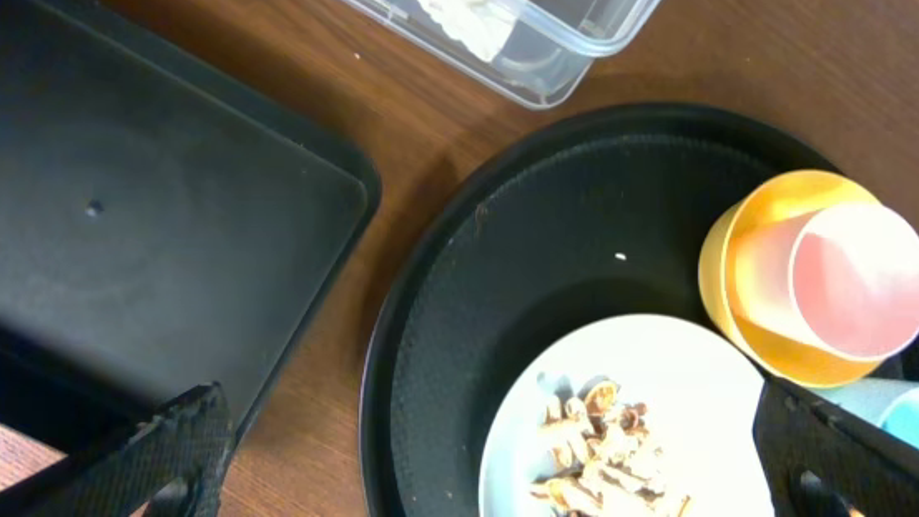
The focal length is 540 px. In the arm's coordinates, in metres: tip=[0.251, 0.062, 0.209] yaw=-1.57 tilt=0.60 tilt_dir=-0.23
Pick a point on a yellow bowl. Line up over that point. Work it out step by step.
Yellow bowl: pixel (801, 192)
Where the gripper would land: (435, 325)
Offset right in the picture ≈ 0.200 m
Offset up in the picture ≈ 0.077 m
Picture right, in the arm's axes = (cos(yaw), sin(yaw)) = (cos(-1.57), sin(-1.57)) = (0.001, -1.000)
Picture up, in the arm's axes = (-sin(yaw), cos(yaw)) = (1.000, 0.001)
Move = offset right · picture right + offset up · picture up = 0.200 · (0.001, -1.000) + 0.077 · (1.000, 0.001) = (0.077, -0.200) m
Target = tip + move = (0.251, 0.062) + (0.077, -0.200) = (0.328, -0.138) m
Distance to move = √(0.077² + (-0.200)²) = 0.214 m
Lined up to begin with (within 0.02 m)? 0.214 ≥ 0.02, so no
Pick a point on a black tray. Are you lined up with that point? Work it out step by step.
Black tray: pixel (620, 183)
Where the gripper would land: (435, 325)
Offset right in the picture ≈ 0.112 m
Offset up in the picture ≈ 0.086 m
Picture right, in the arm's axes = (cos(yaw), sin(yaw)) = (cos(-1.57), sin(-1.57)) = (0.001, -1.000)
Picture up, in the arm's axes = (-sin(yaw), cos(yaw)) = (1.000, 0.001)
Move = offset right · picture right + offset up · picture up = 0.112 · (0.001, -1.000) + 0.086 · (1.000, 0.001) = (0.086, -0.112) m
Target = tip + move = (0.251, 0.062) + (0.086, -0.112) = (0.337, -0.050) m
Distance to move = √(0.086² + (-0.112)²) = 0.141 m
Lined up (within 0.02 m)? 0.141 ≥ 0.02, so no
